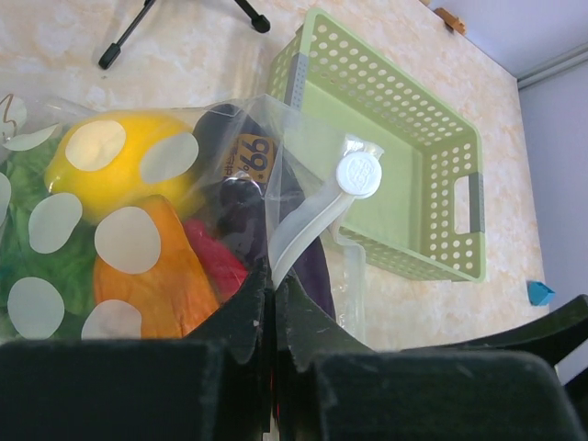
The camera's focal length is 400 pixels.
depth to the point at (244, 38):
43.0 cm
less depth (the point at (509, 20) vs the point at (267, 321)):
the point at (267, 321)
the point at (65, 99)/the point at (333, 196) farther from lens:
the point at (65, 99)
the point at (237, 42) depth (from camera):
42.2 cm
